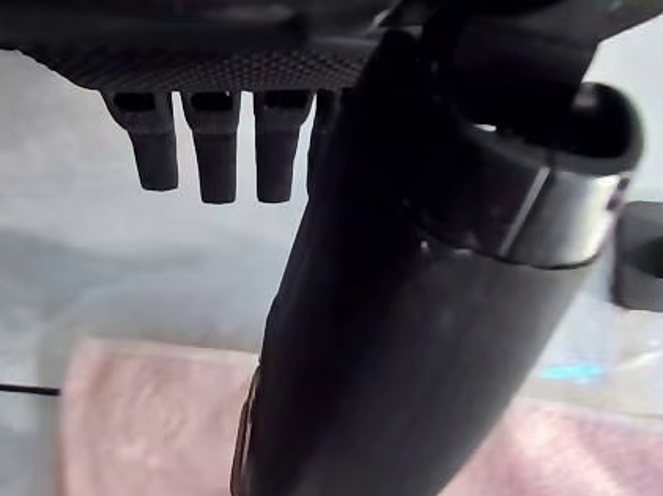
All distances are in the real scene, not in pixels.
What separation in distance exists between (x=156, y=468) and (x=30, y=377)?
12.1cm

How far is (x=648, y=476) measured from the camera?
0.21 m

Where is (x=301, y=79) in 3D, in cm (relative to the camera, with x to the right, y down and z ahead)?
(-0.5, -2.6, 7.3)

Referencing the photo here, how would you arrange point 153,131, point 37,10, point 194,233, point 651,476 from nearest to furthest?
1. point 37,10
2. point 153,131
3. point 651,476
4. point 194,233

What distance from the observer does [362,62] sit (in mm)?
65

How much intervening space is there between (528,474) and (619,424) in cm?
4.3

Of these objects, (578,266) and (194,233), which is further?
(194,233)

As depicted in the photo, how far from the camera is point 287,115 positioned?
125mm

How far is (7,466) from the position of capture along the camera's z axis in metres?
0.28

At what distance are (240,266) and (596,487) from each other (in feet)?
0.65

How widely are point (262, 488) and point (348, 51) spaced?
2.88 inches

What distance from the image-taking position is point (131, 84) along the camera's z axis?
0.250 feet

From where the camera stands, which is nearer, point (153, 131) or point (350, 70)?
point (350, 70)

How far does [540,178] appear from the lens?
0.165 ft

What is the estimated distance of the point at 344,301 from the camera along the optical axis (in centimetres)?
6.5

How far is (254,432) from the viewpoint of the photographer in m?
0.09

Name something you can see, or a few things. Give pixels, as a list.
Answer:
- towel [125, 476]

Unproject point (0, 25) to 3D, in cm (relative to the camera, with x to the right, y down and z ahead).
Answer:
(-3.6, -2.5, 5.0)
